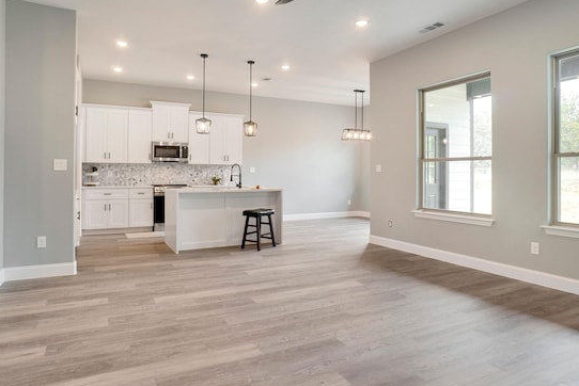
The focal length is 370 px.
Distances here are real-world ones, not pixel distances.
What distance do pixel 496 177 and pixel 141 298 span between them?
13.3ft

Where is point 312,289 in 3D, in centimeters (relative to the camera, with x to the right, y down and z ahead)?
(23, 96, 366)

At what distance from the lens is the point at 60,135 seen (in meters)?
4.06

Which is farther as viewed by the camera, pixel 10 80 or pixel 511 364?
pixel 10 80

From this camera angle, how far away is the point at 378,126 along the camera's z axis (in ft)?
19.7

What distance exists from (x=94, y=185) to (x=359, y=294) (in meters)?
5.74

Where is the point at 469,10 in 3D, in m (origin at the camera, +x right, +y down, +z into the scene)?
(2.03, -2.07, 4.15)

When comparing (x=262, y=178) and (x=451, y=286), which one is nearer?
(x=451, y=286)

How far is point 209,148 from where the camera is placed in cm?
793

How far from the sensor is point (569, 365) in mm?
2222

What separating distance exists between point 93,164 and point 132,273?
13.4 feet

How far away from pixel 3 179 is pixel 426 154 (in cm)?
522

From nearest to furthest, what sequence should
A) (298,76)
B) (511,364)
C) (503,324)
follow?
(511,364) → (503,324) → (298,76)

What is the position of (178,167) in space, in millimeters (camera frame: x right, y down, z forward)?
(-2423, -550, 8014)

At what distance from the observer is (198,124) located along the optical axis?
19.1 ft

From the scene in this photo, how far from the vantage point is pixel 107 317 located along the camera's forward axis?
291 cm

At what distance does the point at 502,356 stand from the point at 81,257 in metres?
4.93

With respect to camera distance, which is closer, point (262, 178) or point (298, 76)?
point (298, 76)

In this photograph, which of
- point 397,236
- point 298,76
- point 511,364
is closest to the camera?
point 511,364

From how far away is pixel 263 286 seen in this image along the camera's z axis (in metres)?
3.76

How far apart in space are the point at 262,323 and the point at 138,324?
3.07ft

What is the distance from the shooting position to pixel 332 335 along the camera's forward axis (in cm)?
262

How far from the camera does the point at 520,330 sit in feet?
8.96
